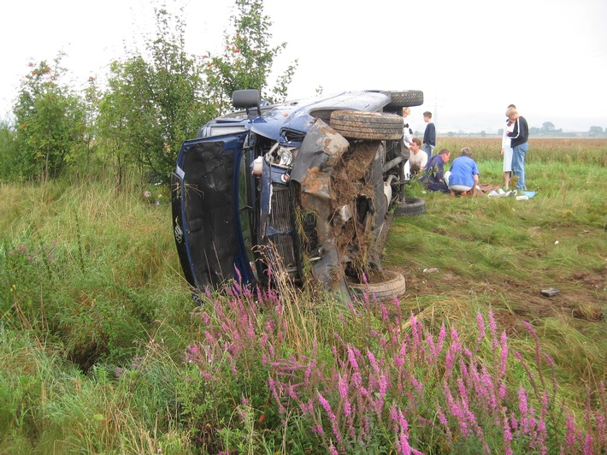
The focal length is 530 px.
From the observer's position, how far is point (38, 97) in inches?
371

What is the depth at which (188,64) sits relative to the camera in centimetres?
819

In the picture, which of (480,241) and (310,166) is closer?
(310,166)

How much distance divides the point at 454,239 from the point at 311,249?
2.97 metres

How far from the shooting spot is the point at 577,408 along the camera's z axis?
303 cm

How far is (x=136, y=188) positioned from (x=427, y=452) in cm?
722

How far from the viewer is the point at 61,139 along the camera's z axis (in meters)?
9.41

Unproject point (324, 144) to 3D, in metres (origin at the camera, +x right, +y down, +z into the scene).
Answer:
(0.17, -0.68, 4.39)

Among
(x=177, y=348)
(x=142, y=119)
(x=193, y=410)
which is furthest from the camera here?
(x=142, y=119)

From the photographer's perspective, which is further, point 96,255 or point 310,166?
point 96,255

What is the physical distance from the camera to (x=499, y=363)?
263 cm

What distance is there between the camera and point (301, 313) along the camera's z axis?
383cm

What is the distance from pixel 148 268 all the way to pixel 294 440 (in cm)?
360

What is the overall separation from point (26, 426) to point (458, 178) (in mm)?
8570

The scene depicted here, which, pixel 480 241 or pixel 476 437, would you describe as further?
pixel 480 241

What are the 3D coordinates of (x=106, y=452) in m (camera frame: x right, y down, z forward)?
(-1.04, 1.18, 2.81)

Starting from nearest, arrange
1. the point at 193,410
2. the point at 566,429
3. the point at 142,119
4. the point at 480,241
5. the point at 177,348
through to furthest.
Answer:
the point at 566,429 → the point at 193,410 → the point at 177,348 → the point at 480,241 → the point at 142,119

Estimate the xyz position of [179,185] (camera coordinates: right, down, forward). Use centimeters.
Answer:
(-112, -39, 484)

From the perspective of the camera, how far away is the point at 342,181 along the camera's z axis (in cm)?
473

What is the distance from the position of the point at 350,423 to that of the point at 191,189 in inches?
122

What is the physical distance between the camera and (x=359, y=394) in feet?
7.91

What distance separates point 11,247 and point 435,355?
4.51m

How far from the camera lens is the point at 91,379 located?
157 inches
